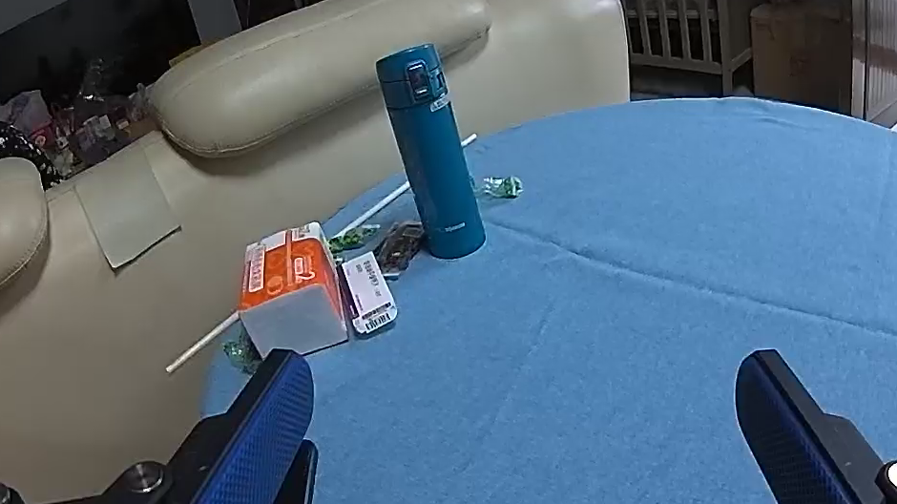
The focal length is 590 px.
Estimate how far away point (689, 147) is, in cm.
73.7
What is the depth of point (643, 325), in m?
0.475
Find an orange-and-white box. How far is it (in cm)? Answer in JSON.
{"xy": [292, 287], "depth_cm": 49.0}
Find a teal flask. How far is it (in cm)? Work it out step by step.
Position in the image: (430, 154)
Opposite edges: (402, 161), (462, 145)
Size in pixels = sqrt((462 - 402)^2 + (161 - 145)^2) = 62 px
True size: about 6.2 cm
Distance = focal length * true size / size in pixels = 590 * 6.2 / 62 = 59.0 cm
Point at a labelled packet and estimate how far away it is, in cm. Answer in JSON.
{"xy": [368, 297], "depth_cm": 55.4}
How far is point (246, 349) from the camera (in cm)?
52.3
